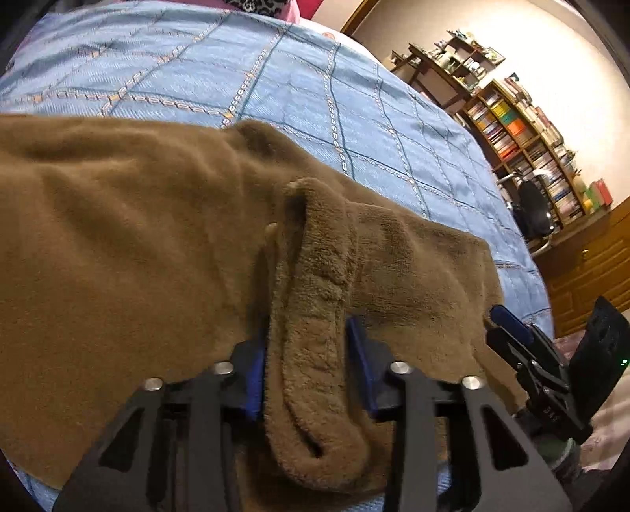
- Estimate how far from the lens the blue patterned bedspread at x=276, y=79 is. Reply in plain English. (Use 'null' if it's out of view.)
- The estimated depth of the blue patterned bedspread at x=276, y=79 from the camera is 282 millimetres.
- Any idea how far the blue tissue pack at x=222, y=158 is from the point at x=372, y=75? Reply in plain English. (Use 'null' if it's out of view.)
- null
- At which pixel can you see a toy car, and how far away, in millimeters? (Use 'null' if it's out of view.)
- null
